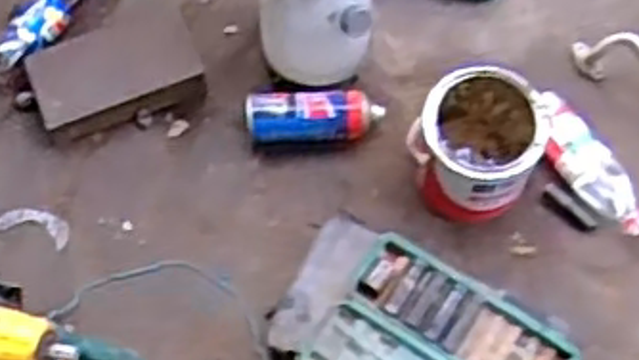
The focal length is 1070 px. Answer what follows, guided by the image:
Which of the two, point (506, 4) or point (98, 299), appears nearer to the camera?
point (98, 299)

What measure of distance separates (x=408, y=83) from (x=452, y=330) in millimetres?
401

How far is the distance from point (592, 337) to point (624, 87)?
0.34m

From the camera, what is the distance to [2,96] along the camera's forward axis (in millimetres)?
1477

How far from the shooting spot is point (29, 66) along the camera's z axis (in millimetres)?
1442

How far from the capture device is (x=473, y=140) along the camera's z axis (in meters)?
1.45

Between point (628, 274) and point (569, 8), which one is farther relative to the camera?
point (569, 8)

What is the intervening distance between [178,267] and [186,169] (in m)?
0.14

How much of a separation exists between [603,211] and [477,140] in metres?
0.19

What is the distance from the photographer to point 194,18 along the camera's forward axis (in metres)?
1.50

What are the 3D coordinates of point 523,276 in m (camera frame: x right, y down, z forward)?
(0.263, 0.125, 1.393)

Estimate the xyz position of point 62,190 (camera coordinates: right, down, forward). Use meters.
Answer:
(-0.347, 0.014, 1.431)

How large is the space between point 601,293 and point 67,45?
778 millimetres

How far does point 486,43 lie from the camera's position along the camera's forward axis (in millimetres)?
1502

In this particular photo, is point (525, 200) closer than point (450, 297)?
No

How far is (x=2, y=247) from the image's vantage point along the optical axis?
139.0cm

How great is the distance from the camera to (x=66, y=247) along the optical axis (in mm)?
1399

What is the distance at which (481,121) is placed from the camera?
4.687ft

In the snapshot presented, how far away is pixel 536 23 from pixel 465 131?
19.5 centimetres

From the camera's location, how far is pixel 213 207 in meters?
1.42

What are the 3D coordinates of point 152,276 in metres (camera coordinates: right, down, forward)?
(-0.218, 0.126, 1.379)
